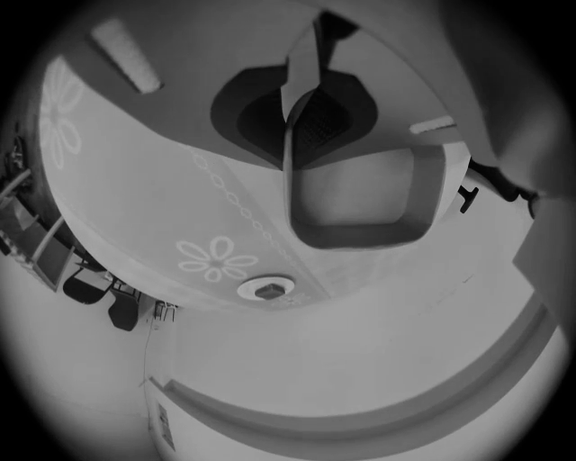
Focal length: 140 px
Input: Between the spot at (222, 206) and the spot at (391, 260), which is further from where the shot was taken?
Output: the spot at (391, 260)
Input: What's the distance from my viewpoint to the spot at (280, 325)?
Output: 70.2 centimetres
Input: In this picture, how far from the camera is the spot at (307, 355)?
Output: 54.5 centimetres
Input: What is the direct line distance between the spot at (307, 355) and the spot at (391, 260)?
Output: 60.2 centimetres
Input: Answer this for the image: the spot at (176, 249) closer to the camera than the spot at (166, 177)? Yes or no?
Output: no
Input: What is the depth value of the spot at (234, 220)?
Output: 19.4 centimetres
